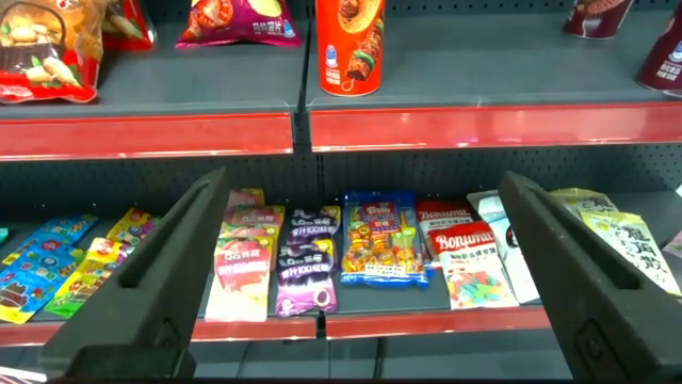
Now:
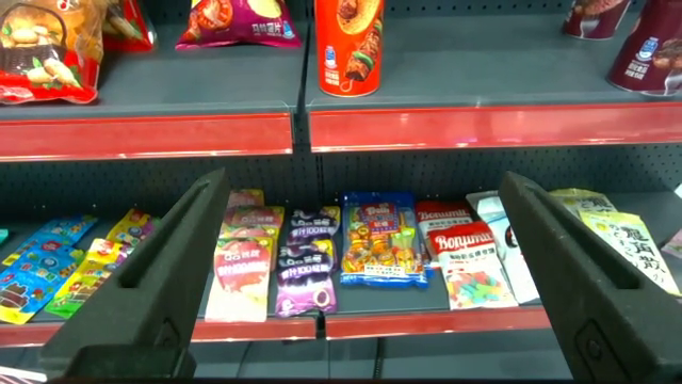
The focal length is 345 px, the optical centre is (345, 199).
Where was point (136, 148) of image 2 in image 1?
[137, 148]
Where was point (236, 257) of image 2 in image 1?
[236, 257]
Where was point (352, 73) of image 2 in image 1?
[353, 72]
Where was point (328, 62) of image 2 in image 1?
[329, 61]
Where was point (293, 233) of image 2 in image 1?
[293, 232]
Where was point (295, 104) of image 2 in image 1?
[296, 103]
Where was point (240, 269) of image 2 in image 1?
[240, 268]
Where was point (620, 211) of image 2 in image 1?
[621, 211]
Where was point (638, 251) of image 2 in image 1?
[639, 251]
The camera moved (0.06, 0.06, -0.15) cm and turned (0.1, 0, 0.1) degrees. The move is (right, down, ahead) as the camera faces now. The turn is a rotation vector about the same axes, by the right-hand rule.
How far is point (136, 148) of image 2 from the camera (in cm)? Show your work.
Match in image 1: (137, 148)
Lens distortion: small
Without the rotation = (137, 148) rotated by (-0.1, 0, -0.1) degrees = (137, 149)
Parallax in x = 137 - 136 = 1 px, too small to triangulate
Depth: about 33.9 cm
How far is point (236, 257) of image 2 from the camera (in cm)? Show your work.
Match in image 1: (236, 257)
Lens distortion: small
Without the rotation = (236, 257) rotated by (-0.1, 0, -0.1) degrees = (236, 258)
Parallax in y = 258 - 257 = 1 px, too small to triangulate
Depth: about 65.8 cm
